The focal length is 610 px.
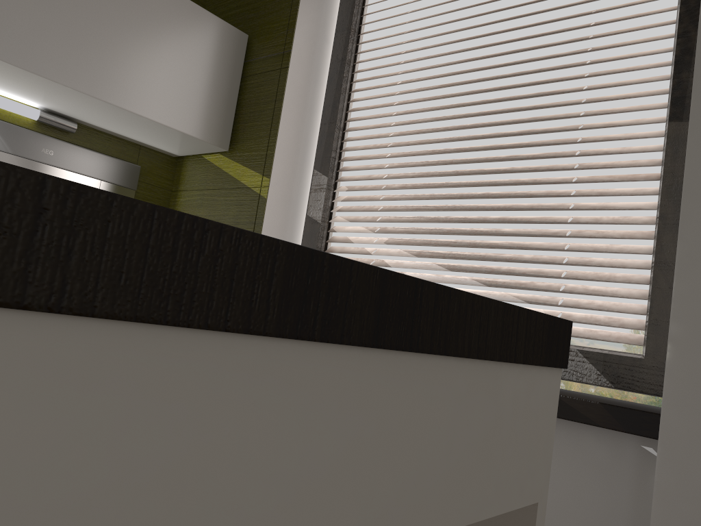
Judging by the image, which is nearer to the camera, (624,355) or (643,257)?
(624,355)

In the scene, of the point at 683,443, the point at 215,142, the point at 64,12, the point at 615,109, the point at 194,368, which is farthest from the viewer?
the point at 215,142

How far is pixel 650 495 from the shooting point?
115 cm

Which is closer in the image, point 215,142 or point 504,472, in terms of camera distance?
point 504,472

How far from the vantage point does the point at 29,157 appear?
1.94 metres

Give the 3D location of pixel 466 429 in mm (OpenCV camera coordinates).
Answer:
(98, 141, 512)

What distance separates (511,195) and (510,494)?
117 centimetres

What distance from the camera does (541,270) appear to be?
1.57 meters

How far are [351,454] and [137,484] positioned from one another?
6.1 inches

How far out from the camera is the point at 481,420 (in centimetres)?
53

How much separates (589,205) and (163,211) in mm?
1419

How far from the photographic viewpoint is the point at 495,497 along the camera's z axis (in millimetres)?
560

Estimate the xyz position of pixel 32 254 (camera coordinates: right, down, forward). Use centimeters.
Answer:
(-12, 0, 23)

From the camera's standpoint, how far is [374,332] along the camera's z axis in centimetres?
40

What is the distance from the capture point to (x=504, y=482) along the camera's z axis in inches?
22.6

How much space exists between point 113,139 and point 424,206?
115 cm

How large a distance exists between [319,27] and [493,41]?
10079 millimetres

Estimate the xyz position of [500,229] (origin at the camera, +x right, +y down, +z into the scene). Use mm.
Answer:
(413, -91, 1667)

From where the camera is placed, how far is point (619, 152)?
1.48m

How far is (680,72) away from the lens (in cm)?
139

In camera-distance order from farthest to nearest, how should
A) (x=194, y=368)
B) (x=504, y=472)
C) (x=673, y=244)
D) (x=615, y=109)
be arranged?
(x=615, y=109), (x=673, y=244), (x=504, y=472), (x=194, y=368)

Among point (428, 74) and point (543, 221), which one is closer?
point (543, 221)

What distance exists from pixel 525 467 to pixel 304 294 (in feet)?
1.24
